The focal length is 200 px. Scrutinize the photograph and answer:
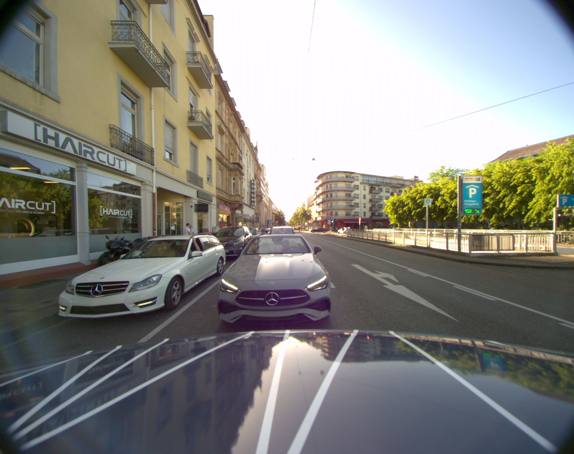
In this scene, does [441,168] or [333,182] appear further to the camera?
[333,182]

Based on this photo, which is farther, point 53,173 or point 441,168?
point 441,168

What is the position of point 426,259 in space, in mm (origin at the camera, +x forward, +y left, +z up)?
(10569, -7240, -1558)

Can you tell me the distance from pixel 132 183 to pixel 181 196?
179 inches

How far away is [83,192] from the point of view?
667cm

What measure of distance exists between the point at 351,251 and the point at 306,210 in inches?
2627

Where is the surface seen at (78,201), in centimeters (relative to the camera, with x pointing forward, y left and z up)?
(661, 688, 89)

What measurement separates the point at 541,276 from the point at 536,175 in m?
14.8

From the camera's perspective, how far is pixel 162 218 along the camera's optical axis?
13.4m

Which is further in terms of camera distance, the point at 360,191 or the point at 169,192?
the point at 360,191

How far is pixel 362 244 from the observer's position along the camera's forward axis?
17.9m

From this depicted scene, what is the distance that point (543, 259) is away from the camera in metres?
9.06

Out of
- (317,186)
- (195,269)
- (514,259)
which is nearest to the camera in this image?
(195,269)

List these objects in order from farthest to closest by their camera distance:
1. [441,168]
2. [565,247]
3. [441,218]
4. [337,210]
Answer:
[337,210] → [441,168] → [441,218] → [565,247]

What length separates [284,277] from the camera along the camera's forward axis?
3186 millimetres

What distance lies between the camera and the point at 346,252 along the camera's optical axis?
12629 mm

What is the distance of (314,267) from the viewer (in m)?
3.86

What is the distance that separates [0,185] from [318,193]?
2528 inches

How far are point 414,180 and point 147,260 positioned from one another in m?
87.0

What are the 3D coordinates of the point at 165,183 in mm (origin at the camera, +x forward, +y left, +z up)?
(11217, 6819, 2525)

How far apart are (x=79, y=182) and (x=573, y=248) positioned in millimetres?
25600

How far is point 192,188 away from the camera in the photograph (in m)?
14.3

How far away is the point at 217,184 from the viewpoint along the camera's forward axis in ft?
63.7
